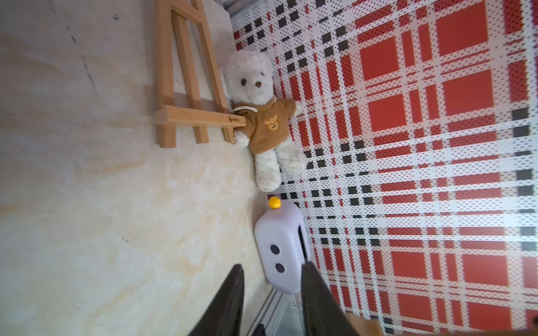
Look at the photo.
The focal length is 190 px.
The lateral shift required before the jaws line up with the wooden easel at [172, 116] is 5.3 inches left.
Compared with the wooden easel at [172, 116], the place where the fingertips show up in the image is lower.
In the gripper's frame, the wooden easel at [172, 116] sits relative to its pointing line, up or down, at 1.1 inches up.
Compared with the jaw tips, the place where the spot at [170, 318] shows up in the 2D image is lower.
